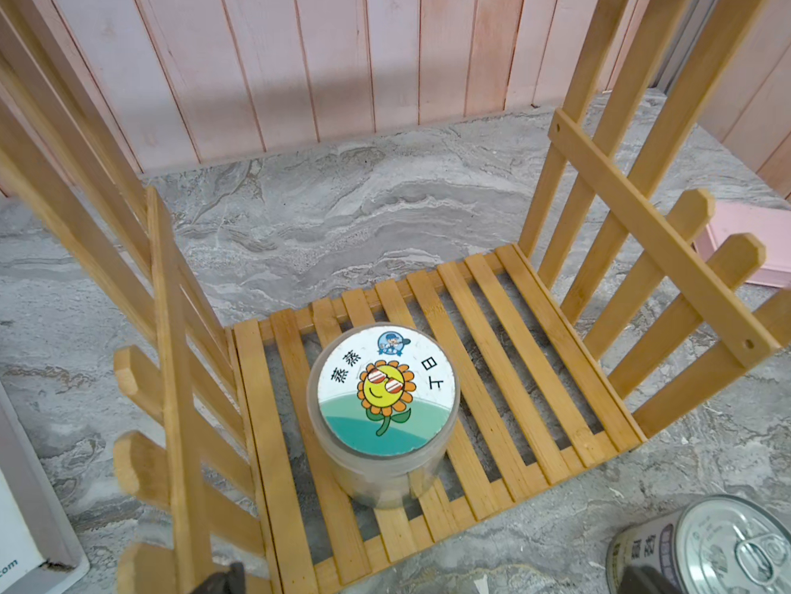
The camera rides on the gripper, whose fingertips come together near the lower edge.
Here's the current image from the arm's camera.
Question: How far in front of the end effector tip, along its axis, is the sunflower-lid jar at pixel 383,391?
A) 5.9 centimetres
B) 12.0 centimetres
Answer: B

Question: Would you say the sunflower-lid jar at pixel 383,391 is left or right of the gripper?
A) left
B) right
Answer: A

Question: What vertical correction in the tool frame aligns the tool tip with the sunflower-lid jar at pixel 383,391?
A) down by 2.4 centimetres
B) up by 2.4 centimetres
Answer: A

